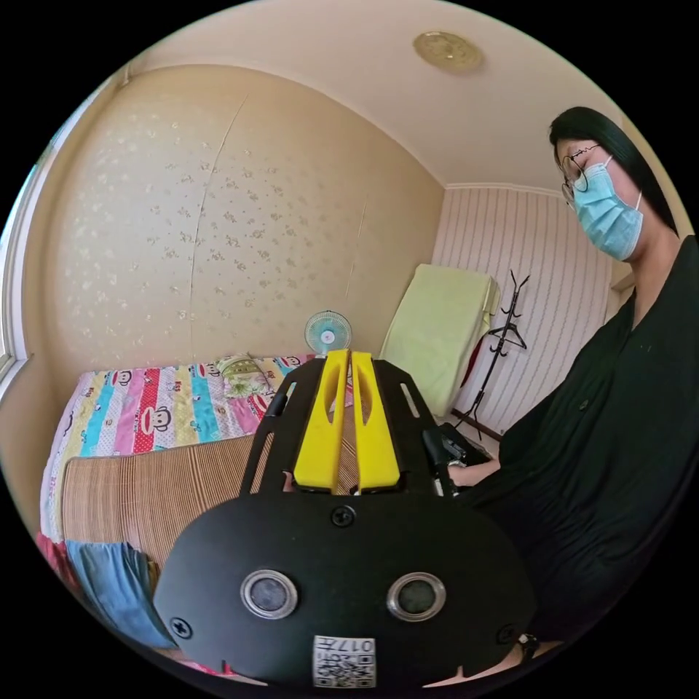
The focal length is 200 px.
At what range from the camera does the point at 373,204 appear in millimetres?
1933

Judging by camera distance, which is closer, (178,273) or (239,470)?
(239,470)

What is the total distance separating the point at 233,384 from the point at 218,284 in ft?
2.648

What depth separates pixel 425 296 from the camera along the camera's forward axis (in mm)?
2596

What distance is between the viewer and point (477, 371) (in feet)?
7.769

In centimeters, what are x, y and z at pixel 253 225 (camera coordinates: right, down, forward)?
(-82.0, -106.5, 134.3)

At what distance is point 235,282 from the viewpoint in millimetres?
1446

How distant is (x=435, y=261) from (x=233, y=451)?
3.366 m

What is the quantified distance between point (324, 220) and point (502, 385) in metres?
2.770

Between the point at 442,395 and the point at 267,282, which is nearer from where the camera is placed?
the point at 267,282

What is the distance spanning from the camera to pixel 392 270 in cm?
250.7

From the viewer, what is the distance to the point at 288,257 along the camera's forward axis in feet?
5.420

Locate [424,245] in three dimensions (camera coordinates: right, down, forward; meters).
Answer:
(1.055, -1.681, 2.717)

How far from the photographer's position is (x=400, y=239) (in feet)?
7.820

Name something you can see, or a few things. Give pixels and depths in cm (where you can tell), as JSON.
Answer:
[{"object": "coat rack", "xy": [502, 341], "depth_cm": 210.5}, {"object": "small fan", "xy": [328, 333], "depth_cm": 180.8}, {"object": "colourful cartoon sheet", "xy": [145, 419]}]

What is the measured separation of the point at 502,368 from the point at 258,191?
3.187 metres

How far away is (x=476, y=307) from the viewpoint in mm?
2159

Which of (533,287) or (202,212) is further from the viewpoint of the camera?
(533,287)
